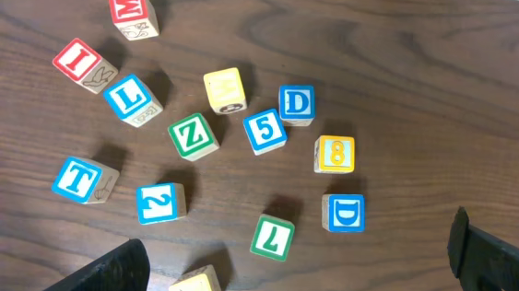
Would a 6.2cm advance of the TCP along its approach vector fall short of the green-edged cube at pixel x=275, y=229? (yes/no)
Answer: yes
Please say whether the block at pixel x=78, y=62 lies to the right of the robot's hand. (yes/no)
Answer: no
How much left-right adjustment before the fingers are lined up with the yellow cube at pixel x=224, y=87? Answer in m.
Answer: It comes to 0.060m to the left.
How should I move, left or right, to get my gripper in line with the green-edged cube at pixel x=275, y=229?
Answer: Left, judging by the image.
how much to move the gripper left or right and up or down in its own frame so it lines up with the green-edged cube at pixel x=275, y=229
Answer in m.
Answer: The gripper should go 0.015m to the left and 0.091m down.
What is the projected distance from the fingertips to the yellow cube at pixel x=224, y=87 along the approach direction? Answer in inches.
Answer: 7.3in along the approach axis.
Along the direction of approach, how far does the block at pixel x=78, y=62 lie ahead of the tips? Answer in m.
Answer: About 0.184m, forward only.
